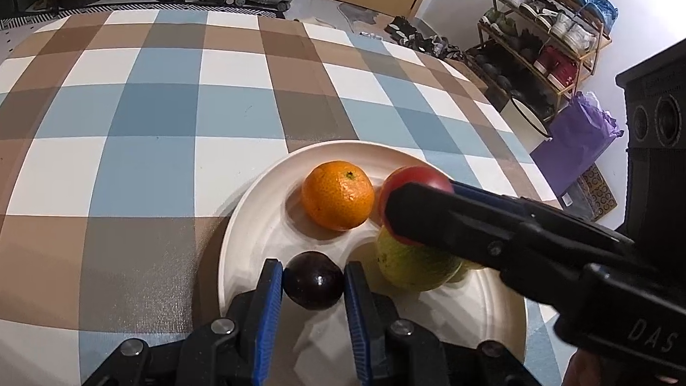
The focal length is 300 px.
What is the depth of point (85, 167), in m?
0.146
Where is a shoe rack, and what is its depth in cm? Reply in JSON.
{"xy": [547, 30], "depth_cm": 92.2}
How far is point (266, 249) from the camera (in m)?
0.152
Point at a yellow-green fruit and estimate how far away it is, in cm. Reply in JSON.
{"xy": [412, 269], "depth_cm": 13.9}
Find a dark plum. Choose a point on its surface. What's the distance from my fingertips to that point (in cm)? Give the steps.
Where the fingertips would meet: pixel (312, 269), depth ≈ 13.1 cm
Dark plum: pixel (313, 280), depth ≈ 11.6 cm
Ahead = object depth − fingertip depth = 11.6 − 13.1 = -1.5 cm
Right of the fingertips ≈ 0.1 cm
Down from the fingertips ≈ 0.1 cm
Straight-line distance = √(ahead² + right² + down²) = √((-1.5)² + 0.1² + 0.1²) = 1.5 cm
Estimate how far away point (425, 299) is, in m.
0.165
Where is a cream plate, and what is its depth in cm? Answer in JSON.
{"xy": [242, 246], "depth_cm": 14.0}
